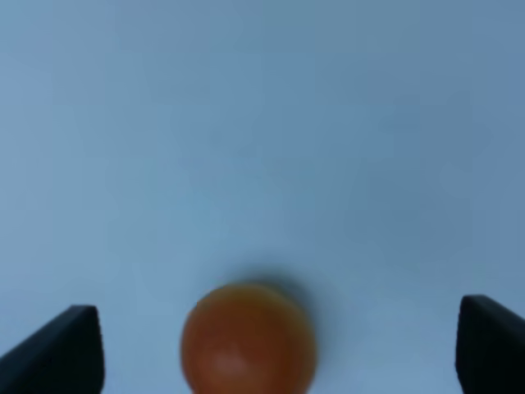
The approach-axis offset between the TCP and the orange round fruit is 79 millimetres.
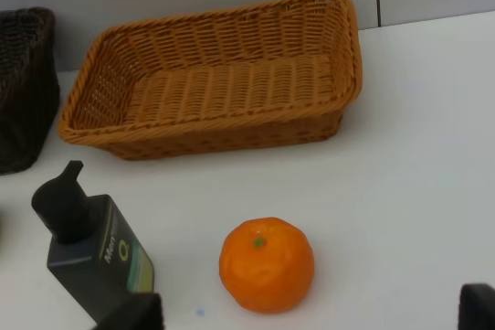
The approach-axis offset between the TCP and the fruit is 240 millimetres.
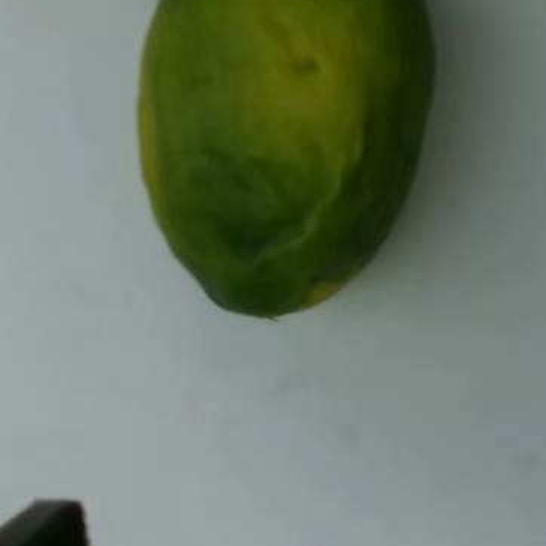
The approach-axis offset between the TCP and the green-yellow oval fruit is 72 millimetres.
